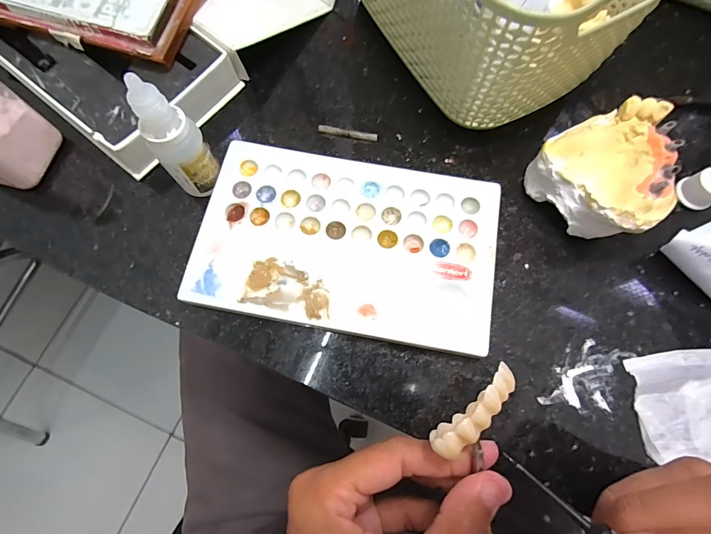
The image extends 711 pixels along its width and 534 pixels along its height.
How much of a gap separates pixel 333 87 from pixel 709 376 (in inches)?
10.16

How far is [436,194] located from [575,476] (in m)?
0.151

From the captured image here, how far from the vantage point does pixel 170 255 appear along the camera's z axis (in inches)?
7.67

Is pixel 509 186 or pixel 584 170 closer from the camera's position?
pixel 584 170

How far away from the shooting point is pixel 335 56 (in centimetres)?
23.5

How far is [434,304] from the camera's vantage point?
0.180 meters

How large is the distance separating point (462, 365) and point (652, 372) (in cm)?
9.4

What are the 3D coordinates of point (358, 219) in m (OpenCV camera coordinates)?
(0.002, -0.025, 0.192)

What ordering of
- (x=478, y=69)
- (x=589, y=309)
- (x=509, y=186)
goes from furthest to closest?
(x=509, y=186), (x=589, y=309), (x=478, y=69)

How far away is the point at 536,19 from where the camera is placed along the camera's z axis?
0.454ft

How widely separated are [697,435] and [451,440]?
131mm

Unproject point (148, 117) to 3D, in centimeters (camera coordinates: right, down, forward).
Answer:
(-8.8, -6.3, 15.2)

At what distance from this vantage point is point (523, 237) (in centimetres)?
20.1

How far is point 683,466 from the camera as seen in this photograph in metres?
0.124

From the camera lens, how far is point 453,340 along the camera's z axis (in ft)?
0.576

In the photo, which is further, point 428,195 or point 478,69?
point 428,195

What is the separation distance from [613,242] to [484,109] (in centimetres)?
10.3

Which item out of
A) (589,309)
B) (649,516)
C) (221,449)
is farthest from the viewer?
(221,449)

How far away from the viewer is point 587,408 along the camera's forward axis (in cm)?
17.6

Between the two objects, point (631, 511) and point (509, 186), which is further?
point (509, 186)

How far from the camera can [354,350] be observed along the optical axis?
182mm

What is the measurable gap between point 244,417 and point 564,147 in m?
0.329

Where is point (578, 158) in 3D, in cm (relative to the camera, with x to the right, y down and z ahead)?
(11.4, -5.6, 18.4)
